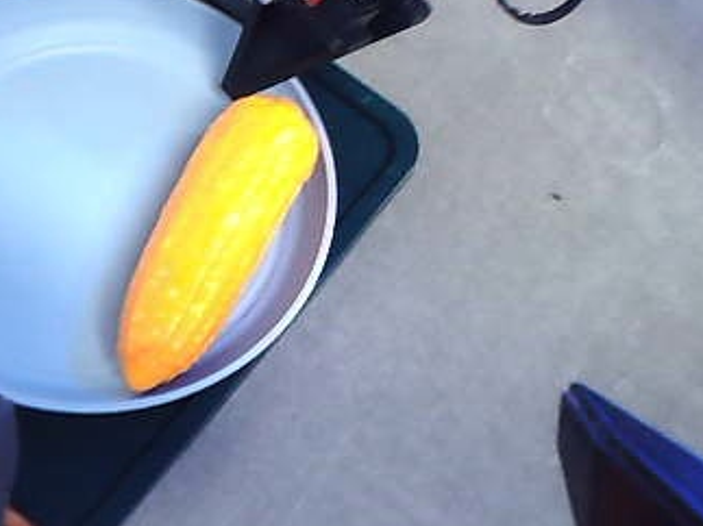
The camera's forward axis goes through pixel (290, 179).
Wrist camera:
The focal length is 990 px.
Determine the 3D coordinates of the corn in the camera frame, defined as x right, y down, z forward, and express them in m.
(-0.016, -0.007, 0.420)
